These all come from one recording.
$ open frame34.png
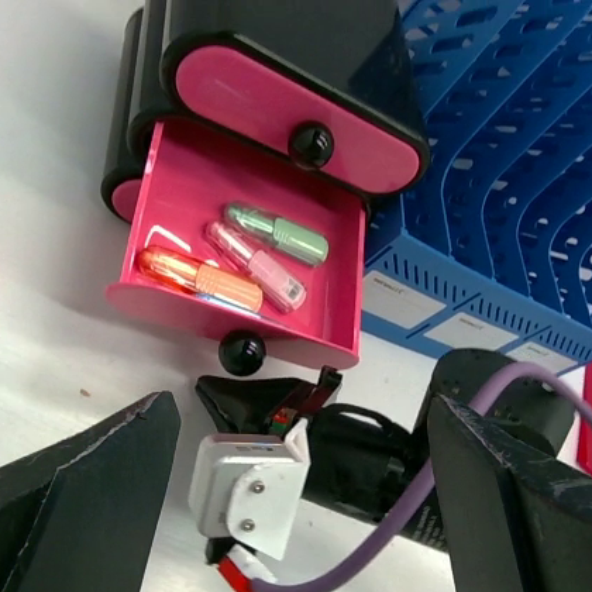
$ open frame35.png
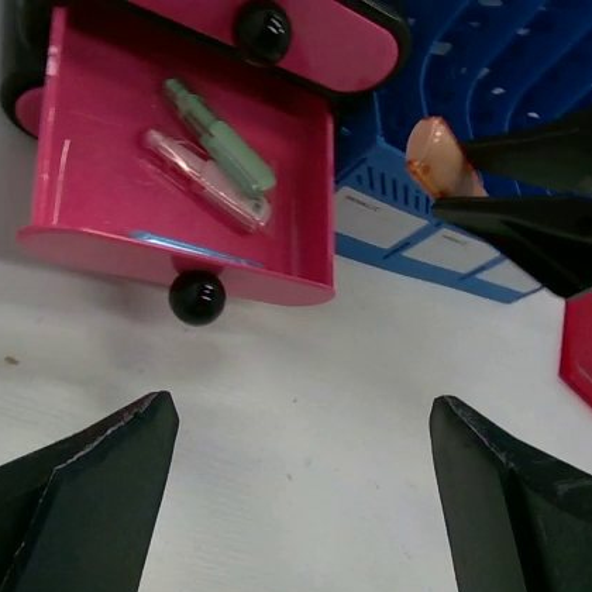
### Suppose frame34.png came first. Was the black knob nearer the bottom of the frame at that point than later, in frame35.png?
no

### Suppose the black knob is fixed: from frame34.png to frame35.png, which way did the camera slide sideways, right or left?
right

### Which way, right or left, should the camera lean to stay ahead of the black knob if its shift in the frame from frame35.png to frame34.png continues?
right

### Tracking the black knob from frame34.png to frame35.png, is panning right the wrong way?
yes

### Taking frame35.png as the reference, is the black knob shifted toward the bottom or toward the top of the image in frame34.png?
toward the top

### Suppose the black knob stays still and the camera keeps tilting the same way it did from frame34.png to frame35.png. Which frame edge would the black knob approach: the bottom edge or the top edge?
the bottom edge

